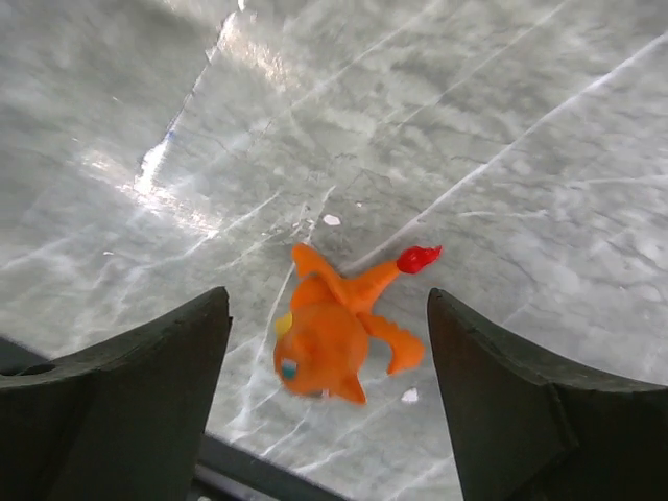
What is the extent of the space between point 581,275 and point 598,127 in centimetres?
7.6

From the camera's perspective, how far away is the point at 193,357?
114 millimetres

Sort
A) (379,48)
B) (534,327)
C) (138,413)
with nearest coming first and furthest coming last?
(138,413)
(379,48)
(534,327)

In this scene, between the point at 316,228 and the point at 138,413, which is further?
the point at 316,228

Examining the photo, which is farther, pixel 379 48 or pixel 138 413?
pixel 379 48

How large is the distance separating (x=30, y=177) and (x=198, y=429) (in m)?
0.151

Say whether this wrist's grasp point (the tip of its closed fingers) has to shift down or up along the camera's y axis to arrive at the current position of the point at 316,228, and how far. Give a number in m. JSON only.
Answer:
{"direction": "up", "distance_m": 0.028}

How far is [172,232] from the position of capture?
0.198 meters

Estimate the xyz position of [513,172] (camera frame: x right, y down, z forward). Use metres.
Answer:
(0.085, -0.038, 0.203)

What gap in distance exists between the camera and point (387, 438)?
0.752ft

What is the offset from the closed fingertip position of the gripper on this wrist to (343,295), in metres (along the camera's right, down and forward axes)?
(0.006, 0.003, 0.036)

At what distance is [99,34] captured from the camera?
0.585 feet

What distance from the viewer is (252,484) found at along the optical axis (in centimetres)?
23.1

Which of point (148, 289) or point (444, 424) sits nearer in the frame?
point (148, 289)

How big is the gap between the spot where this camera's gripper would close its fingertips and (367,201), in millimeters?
69

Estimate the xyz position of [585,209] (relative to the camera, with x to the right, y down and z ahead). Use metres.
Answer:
(0.125, -0.020, 0.210)

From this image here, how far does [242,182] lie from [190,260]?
4.7 centimetres

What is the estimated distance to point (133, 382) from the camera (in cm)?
8.3

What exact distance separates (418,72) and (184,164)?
117 mm

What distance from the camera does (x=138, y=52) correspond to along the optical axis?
0.593 feet

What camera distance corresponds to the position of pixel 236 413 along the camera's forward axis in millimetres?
220

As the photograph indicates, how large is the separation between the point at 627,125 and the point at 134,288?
25.9 cm

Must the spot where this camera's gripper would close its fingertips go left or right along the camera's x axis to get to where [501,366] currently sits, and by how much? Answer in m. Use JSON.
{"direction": "right", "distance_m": 0.036}

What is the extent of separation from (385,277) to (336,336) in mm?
52

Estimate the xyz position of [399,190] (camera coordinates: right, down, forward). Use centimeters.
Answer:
(2.8, -2.8, 20.1)

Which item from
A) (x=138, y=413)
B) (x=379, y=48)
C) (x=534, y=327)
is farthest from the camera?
(x=534, y=327)

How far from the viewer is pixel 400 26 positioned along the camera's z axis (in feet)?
0.611
